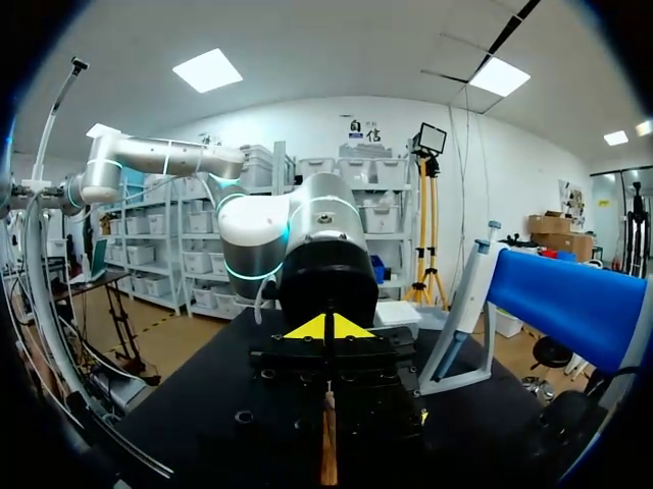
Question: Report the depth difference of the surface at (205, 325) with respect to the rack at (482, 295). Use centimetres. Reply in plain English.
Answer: That's about 164 centimetres.

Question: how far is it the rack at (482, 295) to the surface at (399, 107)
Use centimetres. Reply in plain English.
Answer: I'd say 269 centimetres.

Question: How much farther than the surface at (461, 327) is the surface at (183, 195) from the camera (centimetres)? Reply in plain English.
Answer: 170 centimetres farther.

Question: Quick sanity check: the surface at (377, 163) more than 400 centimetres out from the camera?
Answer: No

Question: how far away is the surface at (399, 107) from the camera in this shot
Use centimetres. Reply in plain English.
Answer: The surface at (399, 107) sits about 220 centimetres away.

